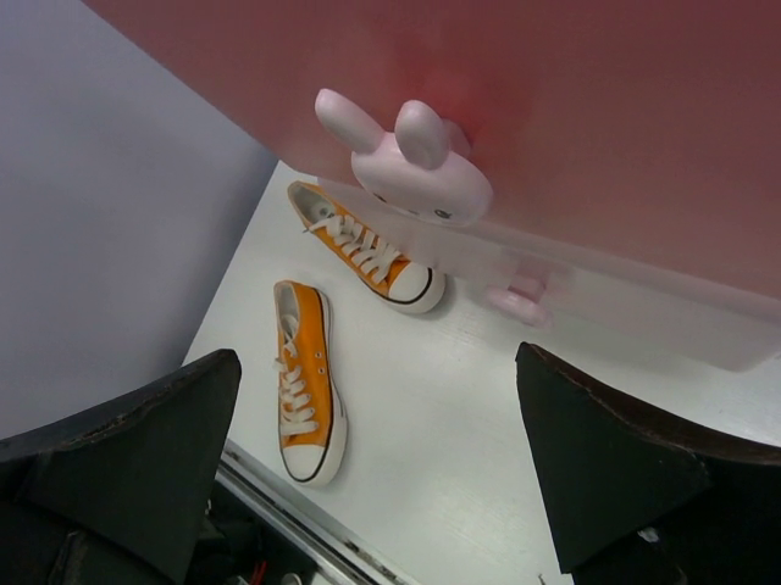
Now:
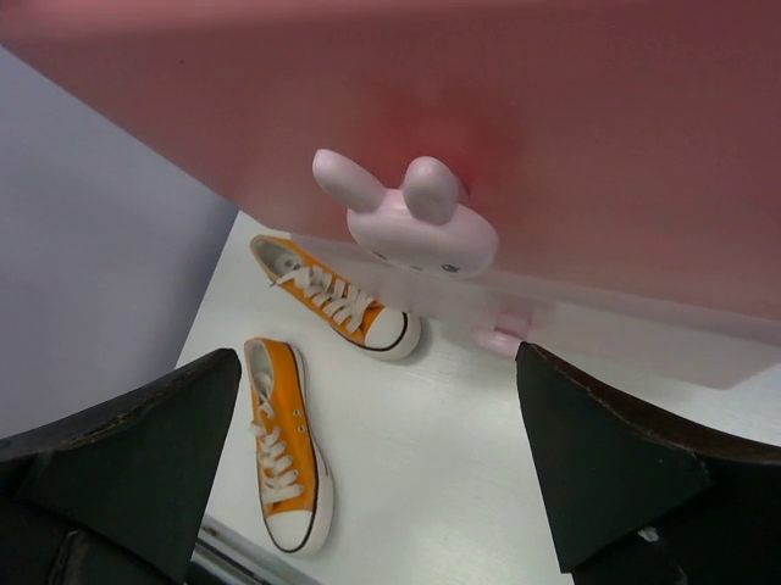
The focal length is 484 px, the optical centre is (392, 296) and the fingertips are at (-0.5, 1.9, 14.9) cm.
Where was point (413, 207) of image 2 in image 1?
[405, 149]
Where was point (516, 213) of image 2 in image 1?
[518, 165]
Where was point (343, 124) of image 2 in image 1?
[358, 72]
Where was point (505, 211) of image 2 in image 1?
[504, 165]
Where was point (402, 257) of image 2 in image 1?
[399, 201]
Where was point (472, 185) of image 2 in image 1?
[474, 137]
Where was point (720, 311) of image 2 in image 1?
[723, 287]
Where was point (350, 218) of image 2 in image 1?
[353, 160]
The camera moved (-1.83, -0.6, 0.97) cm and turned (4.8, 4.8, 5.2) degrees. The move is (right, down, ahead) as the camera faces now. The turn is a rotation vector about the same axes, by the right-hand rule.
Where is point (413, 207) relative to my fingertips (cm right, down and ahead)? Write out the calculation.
In image 1: (405, 149)
Lens distortion: small
With the camera's turn undone = (405, 149) rotated by (-4.8, -4.8, -5.2) degrees = (353, 193)
Shift in x = 353 − 413 = -60 px
Pixels from centre = 353 − 392 = -39 px
Depth = (focal length × move right − pixels from centre × move ahead) / shift = (484 × (-1.83) − (-39) × 0.97) / (-60) = (-885.72 − (-37.83)) / (-60) = -847.89 / (-60) = 14.1 cm
Right of the camera = (x − centre x) × depth / focal length = (413 − 392) × 14.1 / 484 = 0.6 cm
Down from the camera = (y − centre y) × depth / focal length = (207 − 296) × 14.1 / 484 = -2.6 cm
Offset = (right, down, depth) − fingertips = (0.6, -2.6, 14.1) − (-0.5, 1.9, 14.9) = (1.1, -4.5, -0.8) cm
Is that point where the fingertips would close? no
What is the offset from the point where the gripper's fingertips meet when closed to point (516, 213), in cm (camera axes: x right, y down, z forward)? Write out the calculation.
In image 1: (518, 165)
Lens distortion: small
With the camera's turn undone = (518, 165) rotated by (-4.8, -4.8, -5.2) degrees = (464, 201)
Shift in x = 464 − 516 = -52 px
Pixels from centre = 464 − 392 = 72 px
Depth = (focal length × move right − pixels from centre × move ahead) / shift = (484 × (-1.83) − 72 × 0.97) / (-52) = (-885.72 − 69.84) / (-52) = -955.56 / (-52) = 18.4 cm
Right of the camera = (x − centre x) × depth / focal length = (516 − 392) × 18.4 / 484 = 4.7 cm
Down from the camera = (y − centre y) × depth / focal length = (213 − 296) × 18.4 / 484 = -3.2 cm
Offset = (right, down, depth) − fingertips = (4.7, -3.2, 18.4) − (-0.5, 1.9, 14.9) = (5.2, -5.1, 3.5) cm
Is that point where the fingertips would close? no
